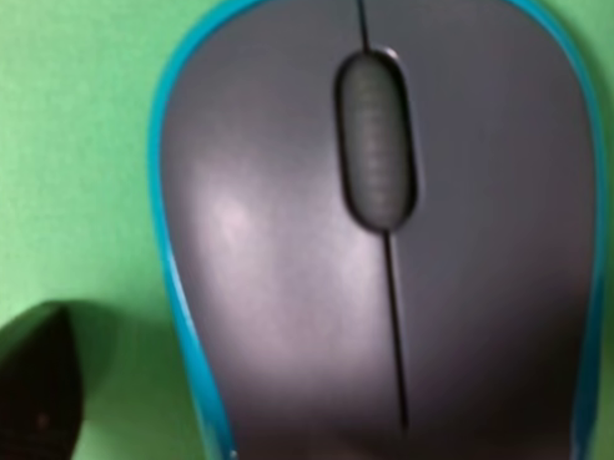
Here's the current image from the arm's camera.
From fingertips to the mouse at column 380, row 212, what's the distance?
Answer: 1.9 inches
